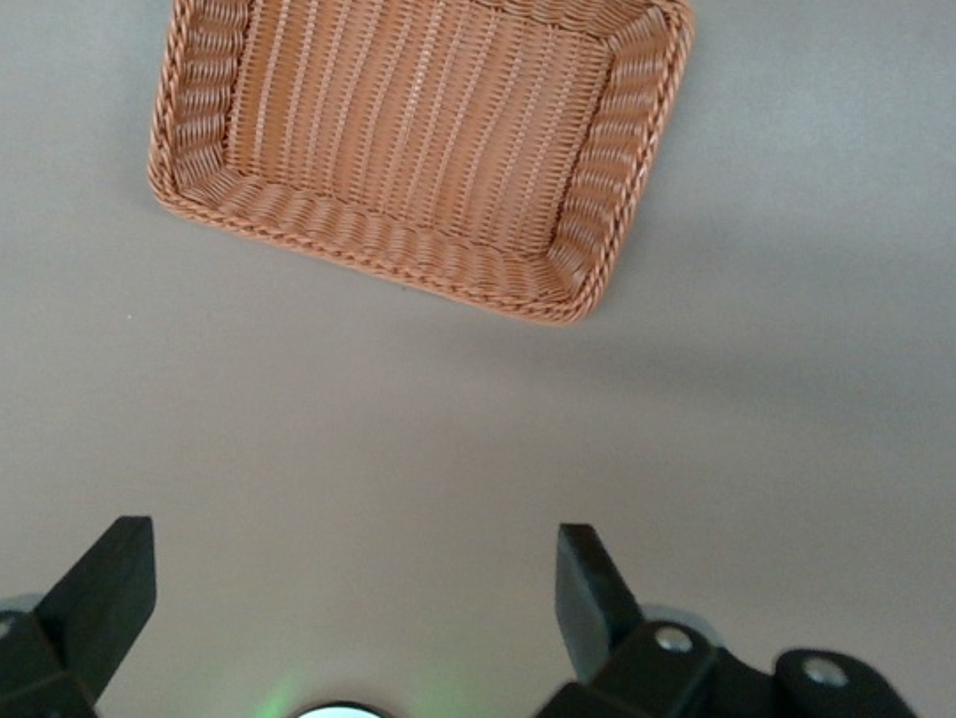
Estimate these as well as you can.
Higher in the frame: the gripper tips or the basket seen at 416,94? the basket seen at 416,94
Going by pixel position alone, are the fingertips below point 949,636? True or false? false
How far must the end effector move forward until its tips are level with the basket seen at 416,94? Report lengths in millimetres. 383 mm
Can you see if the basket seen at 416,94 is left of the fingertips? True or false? false
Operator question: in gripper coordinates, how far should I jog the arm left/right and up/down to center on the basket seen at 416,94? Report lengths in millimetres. right: 22 mm; up: 189 mm
